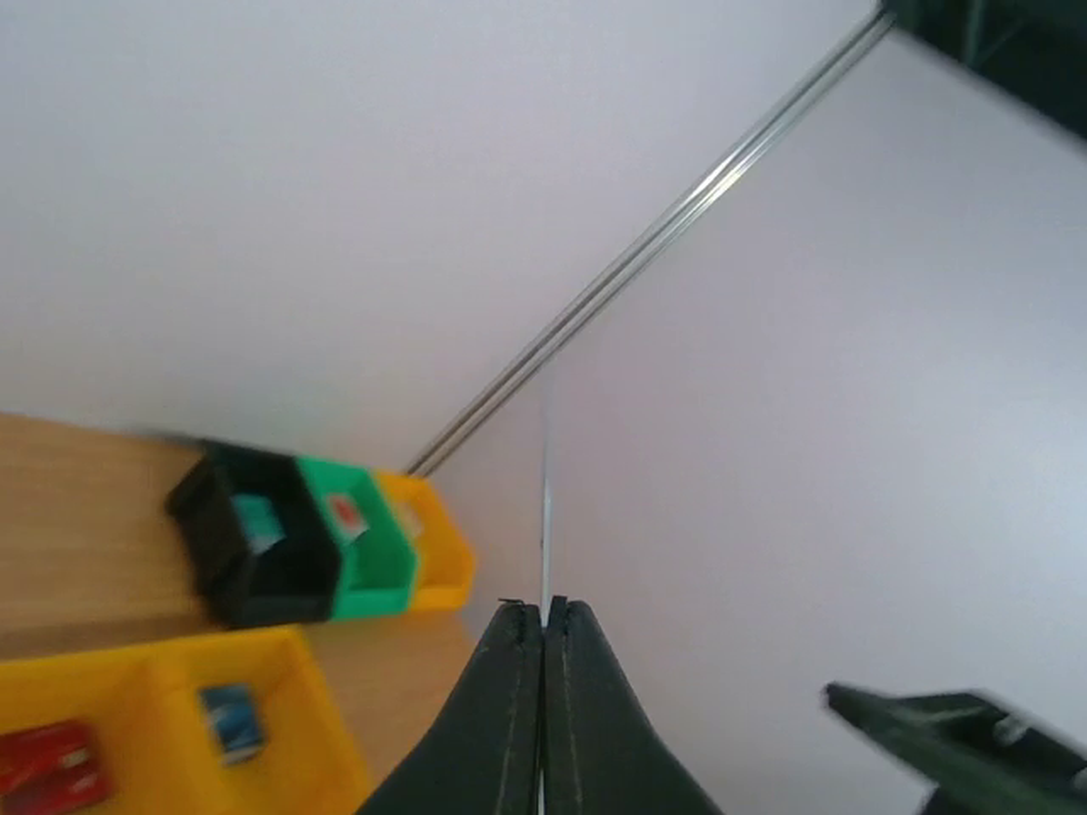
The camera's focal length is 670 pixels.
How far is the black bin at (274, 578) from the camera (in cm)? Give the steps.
True size: about 12.7 cm
Edges: (190, 559), (318, 512)
Apparent size = sqrt((318 - 190)^2 + (559 - 512)^2) = 136 px
Distance from the camera = focal length * true size / apparent size = 670 * 12.7 / 136 = 62.6 cm
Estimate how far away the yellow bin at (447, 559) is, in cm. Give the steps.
True size: about 18.7 cm
Edges: (414, 477), (449, 608)
Apparent size = sqrt((449 - 414)^2 + (608 - 477)^2) = 136 px
Distance from the camera = focal length * true size / apparent size = 670 * 18.7 / 136 = 92.1 cm
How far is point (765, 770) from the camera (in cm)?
73.3
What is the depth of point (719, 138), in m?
0.862
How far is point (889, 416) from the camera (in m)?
0.757
